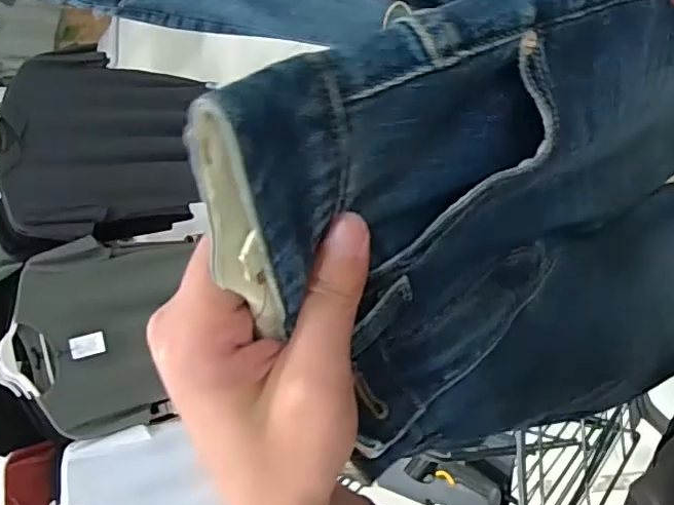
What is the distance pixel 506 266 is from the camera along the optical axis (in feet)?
0.996

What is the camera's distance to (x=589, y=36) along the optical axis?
0.228 m

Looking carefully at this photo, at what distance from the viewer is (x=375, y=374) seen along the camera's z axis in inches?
9.75

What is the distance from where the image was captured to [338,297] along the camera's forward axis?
209 millimetres

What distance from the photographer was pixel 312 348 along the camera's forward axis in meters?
0.200

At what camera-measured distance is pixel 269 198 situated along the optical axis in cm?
17.0

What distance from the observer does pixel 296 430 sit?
0.197 metres

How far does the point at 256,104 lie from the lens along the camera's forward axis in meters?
0.157

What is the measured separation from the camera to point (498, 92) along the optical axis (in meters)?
0.228
